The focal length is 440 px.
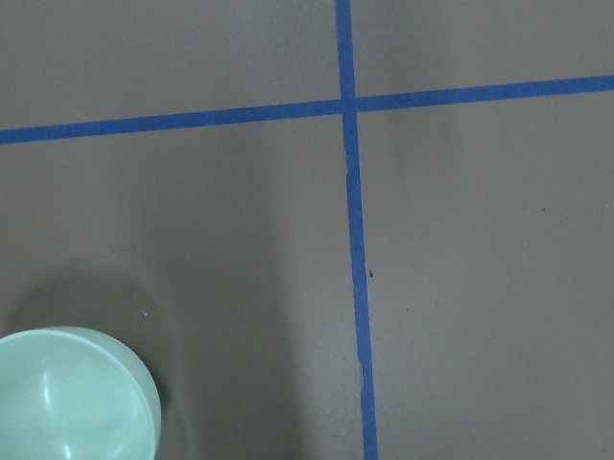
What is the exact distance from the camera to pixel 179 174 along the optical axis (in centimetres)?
31.7

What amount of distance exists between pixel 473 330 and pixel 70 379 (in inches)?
11.63

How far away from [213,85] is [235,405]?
234 millimetres

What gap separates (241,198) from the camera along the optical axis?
316 mm

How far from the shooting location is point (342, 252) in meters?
0.317

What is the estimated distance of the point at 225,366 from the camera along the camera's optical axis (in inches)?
12.94

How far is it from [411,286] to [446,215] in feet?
0.184

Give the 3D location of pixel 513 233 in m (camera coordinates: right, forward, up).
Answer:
(0.144, 0.309, -0.003)

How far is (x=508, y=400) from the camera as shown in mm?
321

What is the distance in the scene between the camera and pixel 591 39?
29.5cm

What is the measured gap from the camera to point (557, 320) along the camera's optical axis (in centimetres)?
31.4

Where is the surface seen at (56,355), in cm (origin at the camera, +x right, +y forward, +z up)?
(-18.1, 31.9, -9.2)

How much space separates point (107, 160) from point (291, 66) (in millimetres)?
147

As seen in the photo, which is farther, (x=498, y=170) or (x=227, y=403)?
(x=227, y=403)

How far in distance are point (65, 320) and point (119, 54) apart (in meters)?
0.199

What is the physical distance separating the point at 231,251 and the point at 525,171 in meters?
0.213

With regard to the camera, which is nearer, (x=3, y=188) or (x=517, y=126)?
(x=517, y=126)

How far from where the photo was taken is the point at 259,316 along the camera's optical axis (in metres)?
0.324

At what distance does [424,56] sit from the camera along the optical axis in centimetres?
30.1

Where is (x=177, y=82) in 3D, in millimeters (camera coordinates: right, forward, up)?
(-91, 311, 102)
